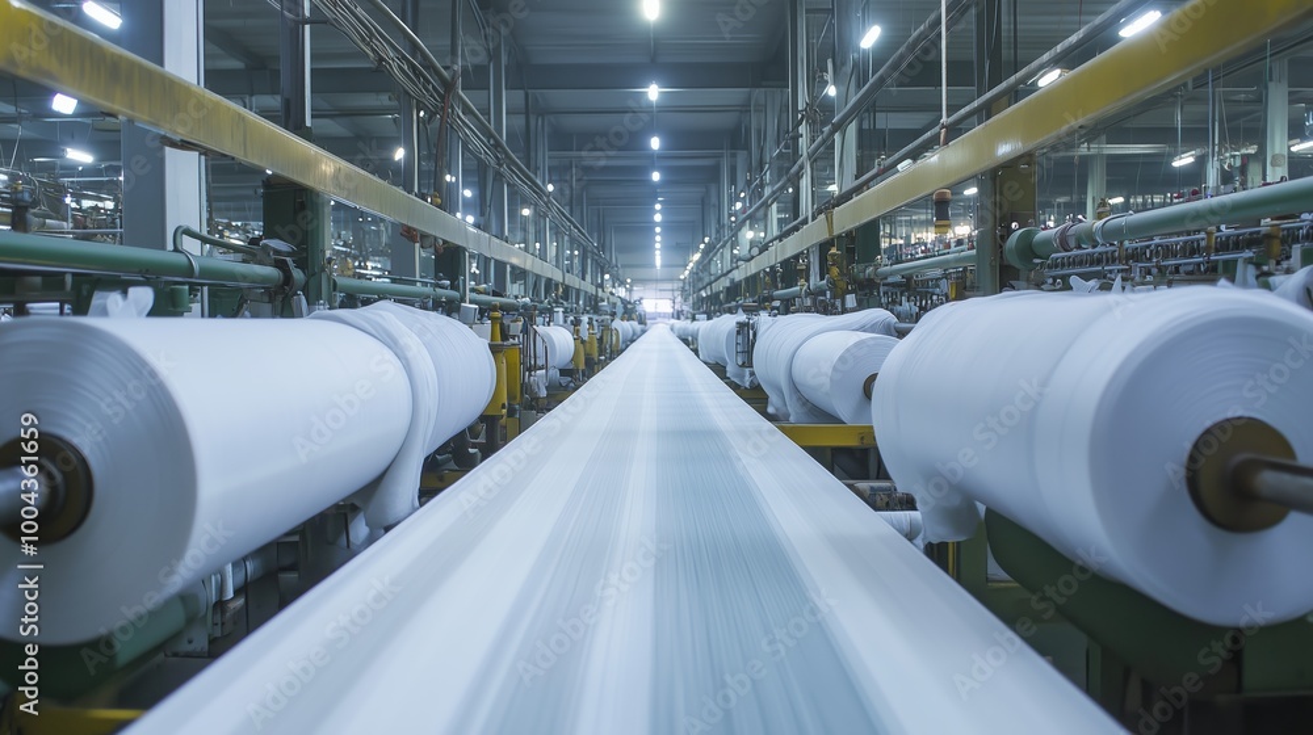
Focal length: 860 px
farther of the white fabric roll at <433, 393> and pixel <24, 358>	white fabric roll at <433, 393>
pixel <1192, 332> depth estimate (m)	1.38
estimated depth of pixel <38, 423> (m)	1.54
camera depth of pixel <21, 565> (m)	1.54
